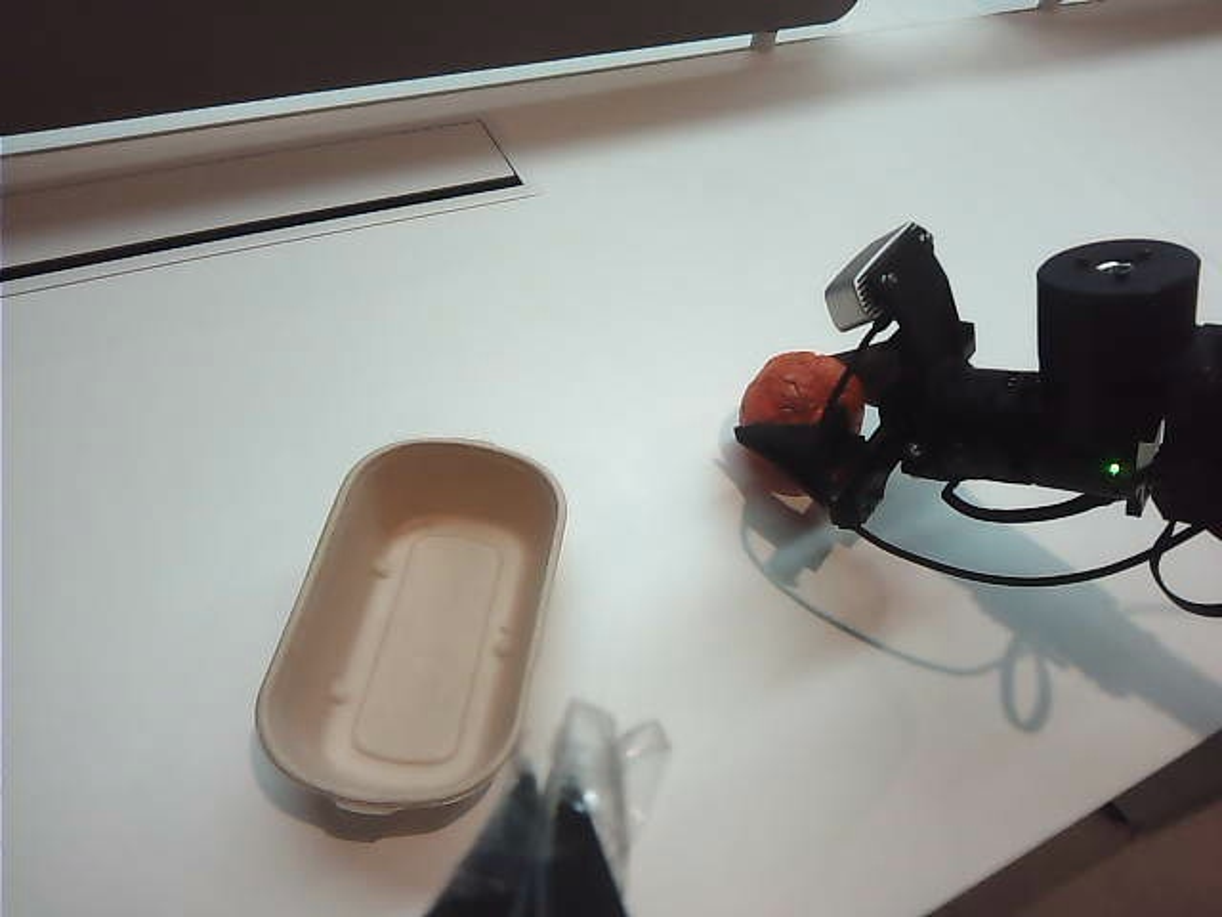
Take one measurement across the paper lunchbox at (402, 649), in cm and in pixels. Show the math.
Physical span ≈ 19.4 cm
Opposite edges: (366, 831), (445, 440)
Apparent span = √((445 - 366)² + (831 - 440)²) = 399 px
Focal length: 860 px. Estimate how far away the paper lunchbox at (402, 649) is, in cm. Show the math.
Distance from the camera = focal length × physical span / apparent span = 860 × 19.4 / 399 = 41.8 cm
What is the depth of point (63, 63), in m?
0.605
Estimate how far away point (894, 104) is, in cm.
85.3
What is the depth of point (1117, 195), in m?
0.794
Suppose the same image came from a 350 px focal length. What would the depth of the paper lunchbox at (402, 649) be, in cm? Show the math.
Distance from the camera = focal length × physical span / apparent span = 350 × 19.4 / 399 = 17.0 cm
